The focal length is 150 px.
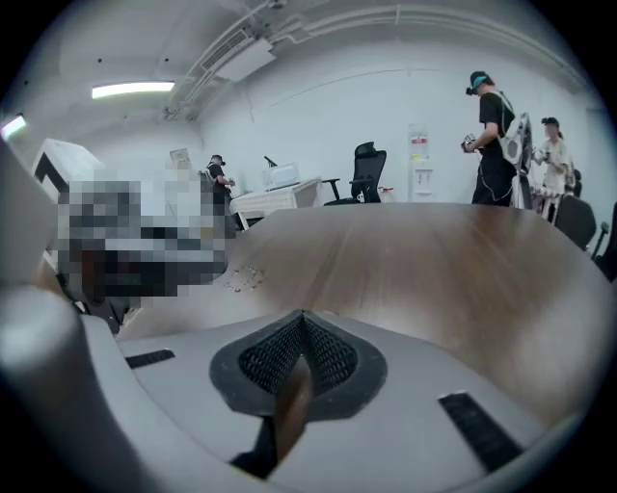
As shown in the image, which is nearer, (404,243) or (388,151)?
(404,243)

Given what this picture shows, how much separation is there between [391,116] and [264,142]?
2.059 meters

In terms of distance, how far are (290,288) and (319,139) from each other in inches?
92.52

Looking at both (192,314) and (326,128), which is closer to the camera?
(192,314)

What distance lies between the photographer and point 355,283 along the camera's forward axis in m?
0.215

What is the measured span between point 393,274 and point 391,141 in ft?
7.246

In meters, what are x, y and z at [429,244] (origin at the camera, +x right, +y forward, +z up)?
(0.252, 0.243, -0.009)

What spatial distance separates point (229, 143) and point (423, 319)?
3592mm

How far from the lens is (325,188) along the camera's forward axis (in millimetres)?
2312

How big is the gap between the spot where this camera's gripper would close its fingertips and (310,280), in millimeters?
138

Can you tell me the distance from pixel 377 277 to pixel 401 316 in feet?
0.239

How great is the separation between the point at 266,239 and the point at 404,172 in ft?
7.215

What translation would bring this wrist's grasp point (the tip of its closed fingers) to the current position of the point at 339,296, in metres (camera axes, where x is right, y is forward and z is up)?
(0.058, 0.095, -0.029)

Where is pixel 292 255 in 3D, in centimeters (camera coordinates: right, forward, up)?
(-2.8, 32.4, -3.5)

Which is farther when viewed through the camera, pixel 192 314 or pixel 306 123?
pixel 306 123

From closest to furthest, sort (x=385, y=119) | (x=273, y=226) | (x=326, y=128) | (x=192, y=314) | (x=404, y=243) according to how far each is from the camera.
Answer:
(x=192, y=314) < (x=404, y=243) < (x=273, y=226) < (x=385, y=119) < (x=326, y=128)

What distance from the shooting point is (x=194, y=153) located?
8.613ft

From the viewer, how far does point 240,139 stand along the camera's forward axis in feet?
7.817

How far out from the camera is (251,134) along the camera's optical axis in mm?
2262

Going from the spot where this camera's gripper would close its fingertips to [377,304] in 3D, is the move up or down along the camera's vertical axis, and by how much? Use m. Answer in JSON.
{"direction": "down", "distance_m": 0.033}

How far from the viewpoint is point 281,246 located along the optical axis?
37.4 cm

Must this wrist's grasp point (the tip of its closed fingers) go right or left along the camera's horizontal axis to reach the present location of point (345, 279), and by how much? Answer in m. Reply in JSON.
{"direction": "right", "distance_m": 0.072}

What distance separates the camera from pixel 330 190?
7.520 feet

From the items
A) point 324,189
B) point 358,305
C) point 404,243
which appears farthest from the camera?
point 324,189

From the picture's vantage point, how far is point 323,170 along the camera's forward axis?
217.3 centimetres

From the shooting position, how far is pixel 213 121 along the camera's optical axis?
2.343 metres

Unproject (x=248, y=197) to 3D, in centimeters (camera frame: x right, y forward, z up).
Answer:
(-71.8, 173.9, 53.2)
